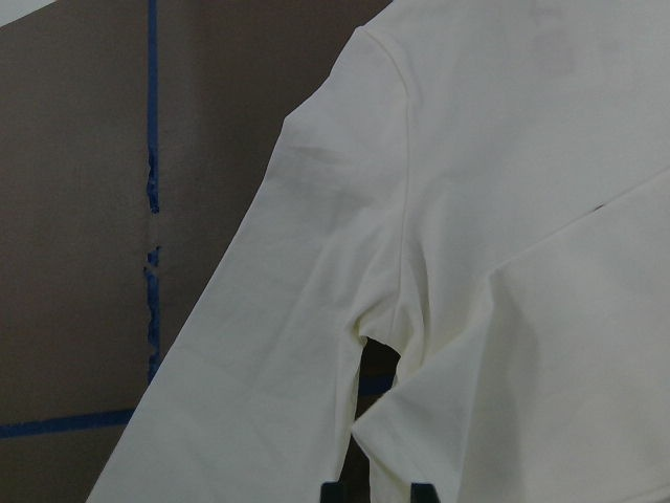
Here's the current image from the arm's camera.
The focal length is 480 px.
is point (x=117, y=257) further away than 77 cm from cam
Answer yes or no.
No.
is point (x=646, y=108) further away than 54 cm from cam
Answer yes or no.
No.
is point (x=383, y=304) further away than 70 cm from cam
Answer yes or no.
No.
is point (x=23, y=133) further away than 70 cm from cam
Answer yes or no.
No.
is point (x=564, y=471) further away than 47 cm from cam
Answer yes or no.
No.
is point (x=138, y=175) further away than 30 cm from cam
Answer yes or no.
Yes.
